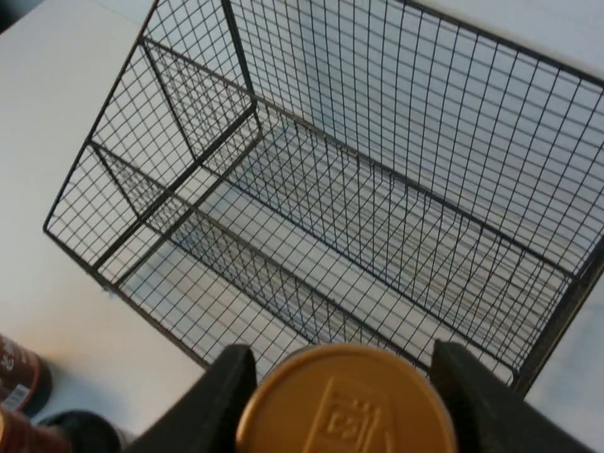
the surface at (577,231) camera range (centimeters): 51.4
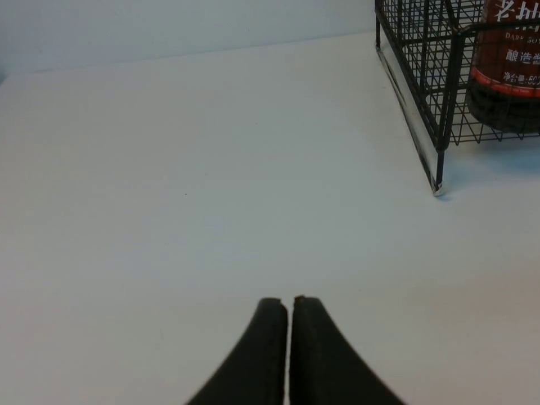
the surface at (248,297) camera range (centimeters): 29.8
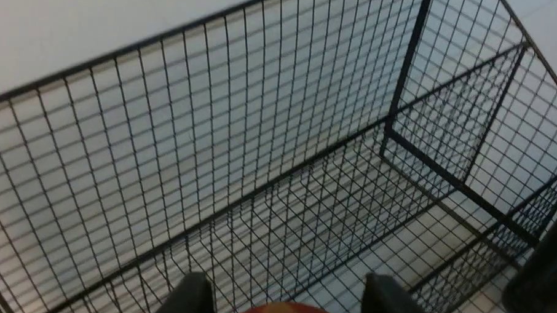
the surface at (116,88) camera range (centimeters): 35.0
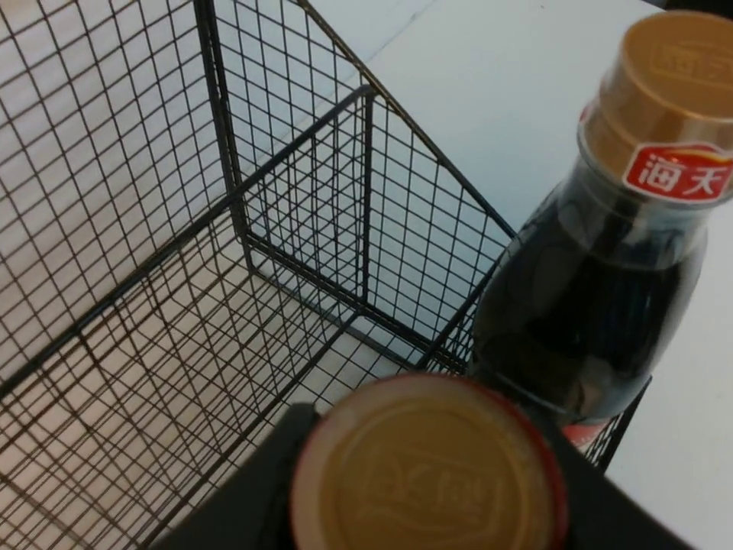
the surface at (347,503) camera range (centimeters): 7.8
